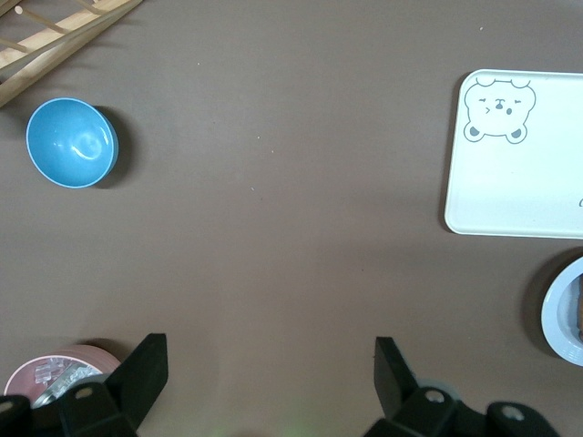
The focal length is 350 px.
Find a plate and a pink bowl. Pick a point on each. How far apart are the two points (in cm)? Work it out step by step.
Plate: at (515, 186), depth ≈ 59.4 cm
Pink bowl: at (89, 355), depth ≈ 59.4 cm
Gap across the image ≈ 77.7 cm
Depth gap = 59.4 - 59.4 = 0.0 cm
Distance = √(gap across the image² + depth gap²) = √(77.7² + 0.0²) = 77.7 cm
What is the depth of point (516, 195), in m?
0.597
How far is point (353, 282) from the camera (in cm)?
62.8
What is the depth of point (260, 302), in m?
0.635
